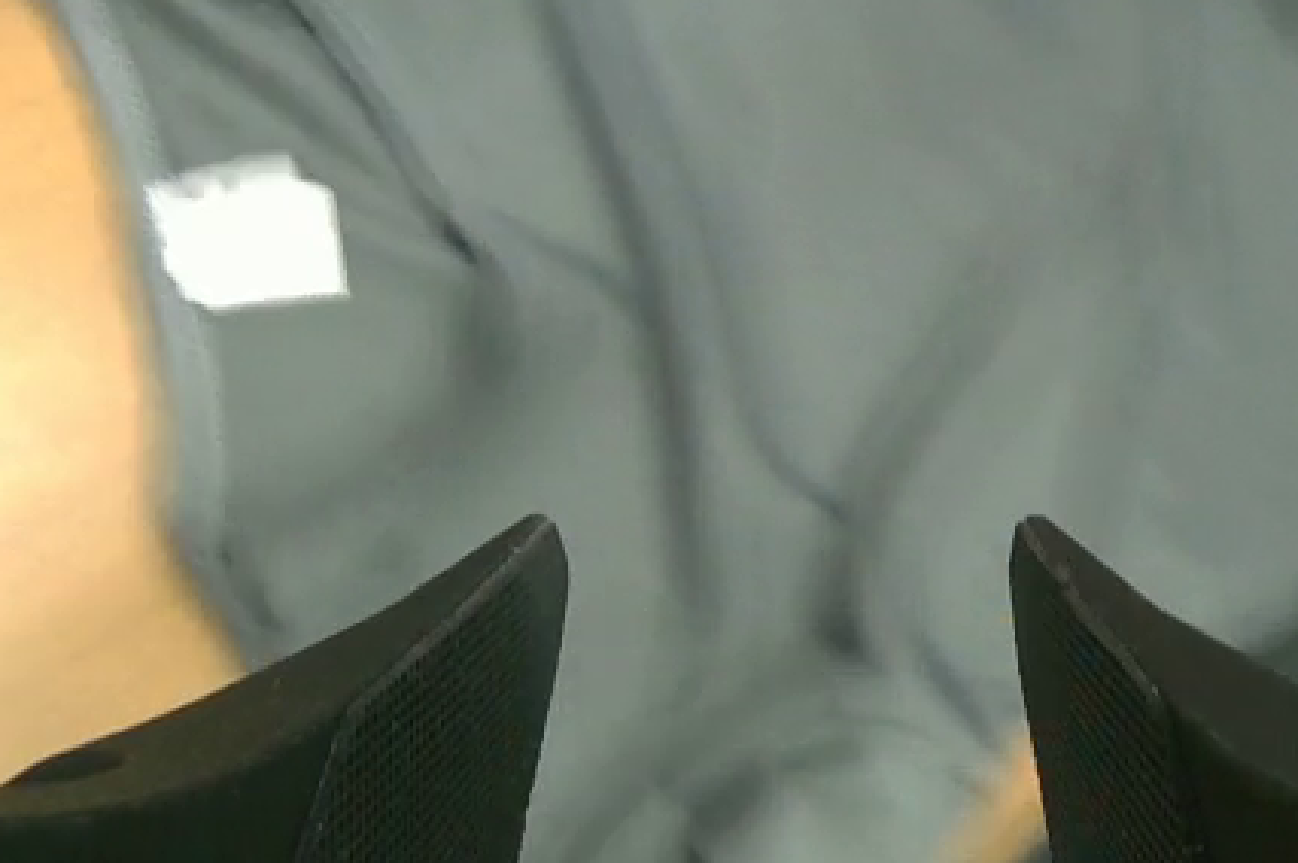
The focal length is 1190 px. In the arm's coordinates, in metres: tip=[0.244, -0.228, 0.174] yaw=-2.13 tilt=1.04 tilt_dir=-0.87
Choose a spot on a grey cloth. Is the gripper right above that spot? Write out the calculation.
Grey cloth: pixel (895, 104)
Going straight down, the gripper lands at: (513, 523)
Error right in the picture ≈ 0.105 m
Error up in the picture ≈ 0.117 m
Picture right, in the arm's axes = (cos(yaw), sin(yaw)) = (cos(-2.13), sin(-2.13)) = (-0.531, -0.848)
Picture up, in the arm's axes = (-sin(yaw), cos(yaw)) = (0.848, -0.531)
Move = error right × picture right + error up × picture up = 0.105 × (-0.531, -0.848) + 0.117 × (0.848, -0.531) = (0.043, -0.151) m
Target = tip + move = (0.244, -0.228) + (0.043, -0.151) = (0.287, -0.379) m
Distance to move = √(0.043² + (-0.151)²) = 0.157 m
Lined up (within 0.02 m)? 0.157 ≥ 0.02, so no
